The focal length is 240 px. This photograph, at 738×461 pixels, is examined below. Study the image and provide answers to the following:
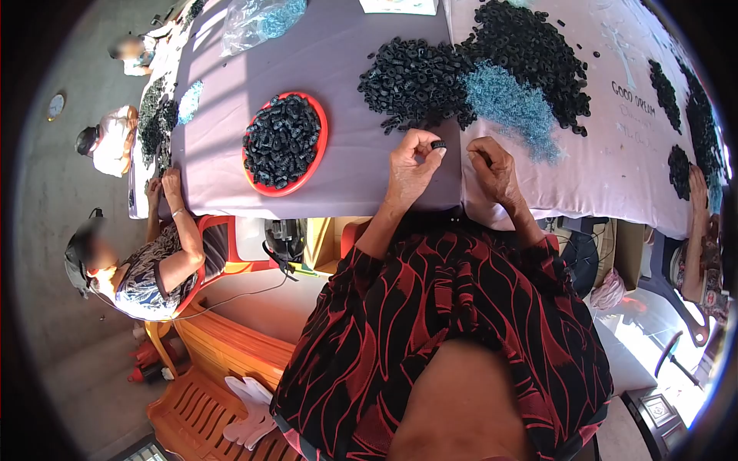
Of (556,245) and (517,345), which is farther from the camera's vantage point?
(556,245)

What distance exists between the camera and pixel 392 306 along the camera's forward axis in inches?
9.27

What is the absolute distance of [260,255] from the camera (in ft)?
5.11

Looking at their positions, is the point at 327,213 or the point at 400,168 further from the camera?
the point at 327,213

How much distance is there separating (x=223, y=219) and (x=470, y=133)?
0.87 m

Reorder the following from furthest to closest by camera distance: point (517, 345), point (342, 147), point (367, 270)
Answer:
1. point (342, 147)
2. point (367, 270)
3. point (517, 345)

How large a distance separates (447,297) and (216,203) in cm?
60.9

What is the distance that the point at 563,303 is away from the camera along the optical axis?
26.2 cm

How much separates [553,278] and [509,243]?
0.16 meters

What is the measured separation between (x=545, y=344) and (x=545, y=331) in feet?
0.06

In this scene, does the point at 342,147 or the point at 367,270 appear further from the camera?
the point at 342,147

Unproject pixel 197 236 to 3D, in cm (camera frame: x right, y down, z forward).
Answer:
(-58.3, -1.1, 60.7)

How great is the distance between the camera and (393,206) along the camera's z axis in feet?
1.10

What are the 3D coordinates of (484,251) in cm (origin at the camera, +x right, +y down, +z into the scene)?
(15.5, 1.7, 31.6)

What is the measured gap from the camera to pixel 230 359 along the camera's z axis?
98.0cm

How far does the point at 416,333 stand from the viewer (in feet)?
0.67

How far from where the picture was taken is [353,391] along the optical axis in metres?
0.17

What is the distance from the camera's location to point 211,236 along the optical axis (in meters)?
0.73

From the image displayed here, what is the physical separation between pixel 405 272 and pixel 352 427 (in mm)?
182

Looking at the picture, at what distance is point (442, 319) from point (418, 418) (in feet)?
0.32

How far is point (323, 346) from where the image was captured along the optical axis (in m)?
0.23

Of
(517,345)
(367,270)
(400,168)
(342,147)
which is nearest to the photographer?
(517,345)

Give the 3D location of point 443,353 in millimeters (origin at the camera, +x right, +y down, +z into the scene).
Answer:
(54, 93, 172)
